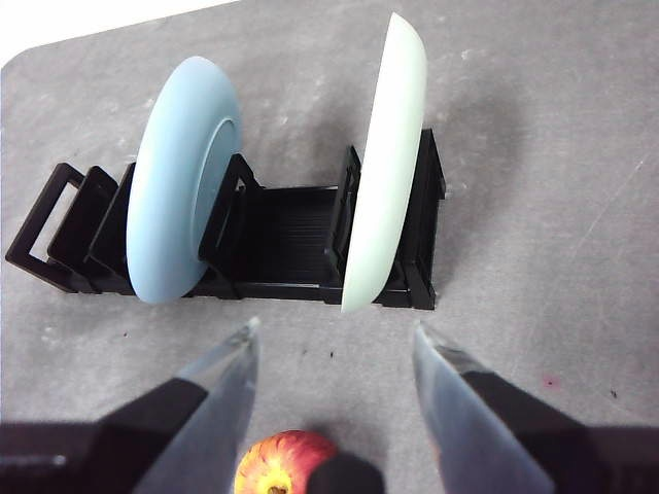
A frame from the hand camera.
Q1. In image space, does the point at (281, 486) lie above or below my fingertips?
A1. Below

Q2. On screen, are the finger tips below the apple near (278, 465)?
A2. No

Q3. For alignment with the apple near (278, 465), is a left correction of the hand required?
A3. Yes

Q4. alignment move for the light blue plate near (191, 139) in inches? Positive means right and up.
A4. [-3.8, +1.0]

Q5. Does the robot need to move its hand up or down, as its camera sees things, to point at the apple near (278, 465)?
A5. down

